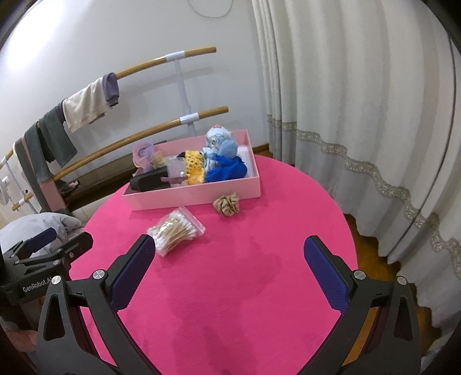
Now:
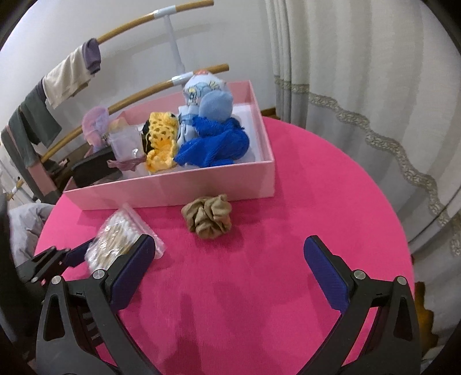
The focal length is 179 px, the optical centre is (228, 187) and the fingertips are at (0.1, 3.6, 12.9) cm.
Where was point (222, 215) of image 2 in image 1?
[236, 201]
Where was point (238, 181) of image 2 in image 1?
[242, 187]
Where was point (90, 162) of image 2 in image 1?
[148, 177]
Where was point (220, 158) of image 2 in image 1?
[232, 178]
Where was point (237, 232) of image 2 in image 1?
[242, 213]
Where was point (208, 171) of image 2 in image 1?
[225, 182]
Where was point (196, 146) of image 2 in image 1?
[218, 172]
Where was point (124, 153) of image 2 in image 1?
[174, 173]
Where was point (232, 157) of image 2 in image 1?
[238, 177]
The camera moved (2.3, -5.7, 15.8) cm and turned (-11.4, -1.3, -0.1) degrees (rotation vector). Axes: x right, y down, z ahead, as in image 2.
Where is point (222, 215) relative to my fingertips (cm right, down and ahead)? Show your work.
Match in image 1: (236, 201)
Lens distortion: small
Without the rotation = (236, 201) rotated by (11.4, 1.3, 0.1) degrees = (240, 165)
Shift in y = 165 − 215 = -50 px
Pixels from centre = 165 − 187 = -22 px
Depth = (focal length × move down − pixels from centre × move ahead) ÷ shift = (179 × (-5.7) − (-22) × 15.8) ÷ (-50) = (-1020.3 − (-347.6)) ÷ (-50) = -672.7 ÷ (-50) = 13.5 cm
Right of the camera = (x − centre x) × depth ÷ focal length = (222 − 228) × 13.5 ÷ 179 = -0.5 cm
Down from the camera = (y − centre y) × depth ÷ focal length = (215 − 187) × 13.5 ÷ 179 = 2.1 cm
From the fingertips = (right, down, depth) − fingertips = (-0.5, 2.1, 13.5) − (0.1, 3.6, 12.9) = (-0.6, -1.5, 0.6) cm
Would closing now pinch that exact spot? maybe
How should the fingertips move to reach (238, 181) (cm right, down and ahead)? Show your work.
Match in image 1: (242, 187)
Lens distortion: small
Without the rotation = (242, 187) rotated by (11.4, 1.3, 0.1) degrees = (246, 151)
Shift in y = 151 − 181 = -30 px
Pixels from centre = 151 − 187 = -36 px
Depth = (focal length × move down − pixels from centre × move ahead) ÷ shift = (179 × (-5.7) − (-36) × 15.8) ÷ (-30) = (-1020.3 − (-568.8)) ÷ (-30) = -451.5 ÷ (-30) = 15.1 cm
Right of the camera = (x − centre x) × depth ÷ focal length = (238 − 228) × 15.1 ÷ 179 = 0.8 cm
Down from the camera = (y − centre y) × depth ÷ focal length = (181 − 187) × 15.1 ÷ 179 = -0.5 cm
From the fingertips = (right, down, depth) − fingertips = (0.8, -0.5, 15.1) − (0.1, 3.6, 12.9) = (0.7, -4.1, 2.2) cm
Would closing now pinch that exact spot? no
